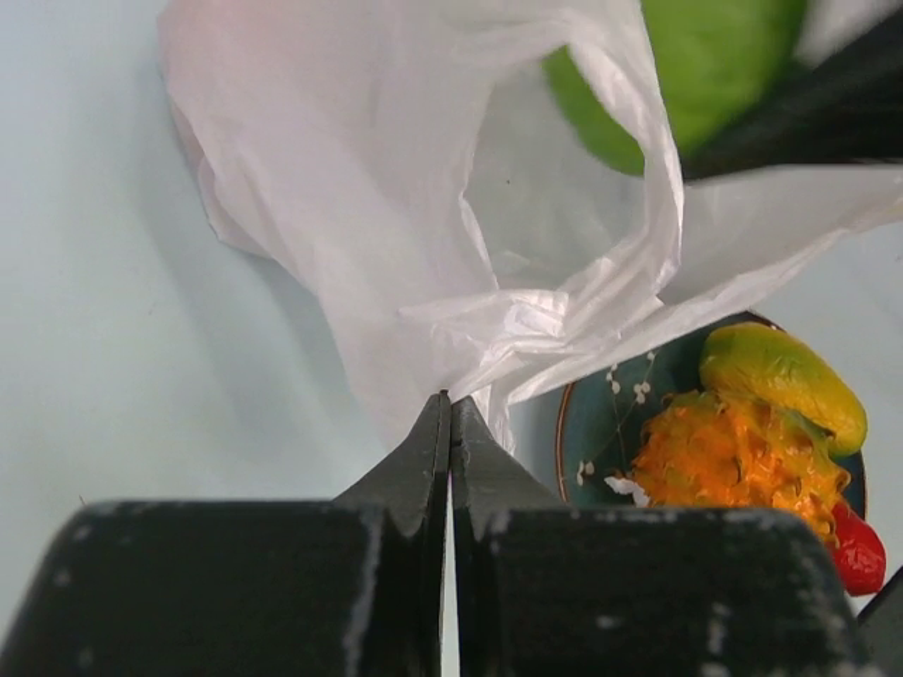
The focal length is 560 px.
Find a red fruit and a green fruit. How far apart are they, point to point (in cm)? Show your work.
Red fruit: pixel (861, 557), depth ≈ 29.6 cm
Green fruit: pixel (751, 358), depth ≈ 32.9 cm
Difference across the image ≈ 11.3 cm
Depth difference = 32.9 - 29.6 = 3.3 cm
Total distance = √(difference across the image² + depth difference²) = √(11.3² + 3.3²) = 11.8 cm
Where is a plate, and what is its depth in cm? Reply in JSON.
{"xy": [607, 408], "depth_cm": 35.4}
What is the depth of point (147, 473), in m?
0.304
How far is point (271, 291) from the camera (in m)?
0.345
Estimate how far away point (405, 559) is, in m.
0.048
